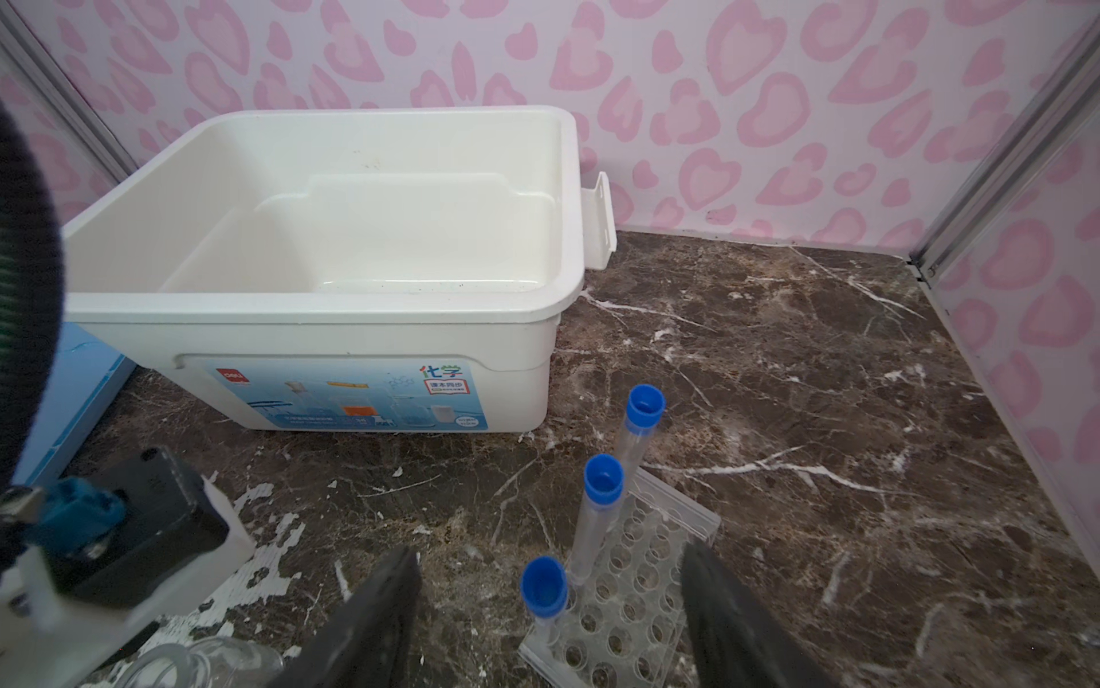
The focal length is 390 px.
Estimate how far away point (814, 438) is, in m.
0.33
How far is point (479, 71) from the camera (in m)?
0.45
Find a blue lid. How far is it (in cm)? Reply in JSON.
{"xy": [544, 589], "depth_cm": 12.9}
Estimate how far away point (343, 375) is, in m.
0.26
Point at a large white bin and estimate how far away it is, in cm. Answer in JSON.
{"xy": [338, 266], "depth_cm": 43.9}
